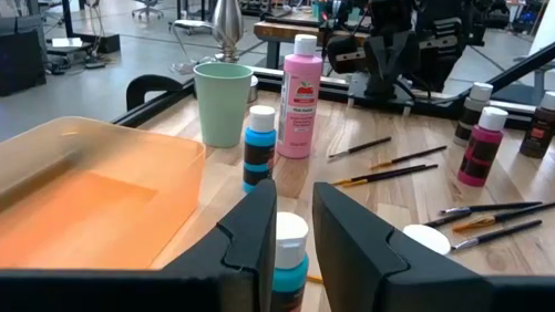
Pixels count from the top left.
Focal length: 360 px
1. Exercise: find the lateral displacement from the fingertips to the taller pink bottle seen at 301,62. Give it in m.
0.038 m right
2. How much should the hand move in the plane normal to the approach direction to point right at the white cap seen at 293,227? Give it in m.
0.007 m right and 0.057 m down
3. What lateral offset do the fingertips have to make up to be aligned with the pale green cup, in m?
0.061 m left
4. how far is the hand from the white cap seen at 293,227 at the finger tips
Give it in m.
0.093 m
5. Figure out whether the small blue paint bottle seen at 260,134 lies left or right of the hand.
Left
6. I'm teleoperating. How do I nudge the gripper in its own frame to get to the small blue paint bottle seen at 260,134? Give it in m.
0.012 m left, 0.068 m down and 0.267 m forward
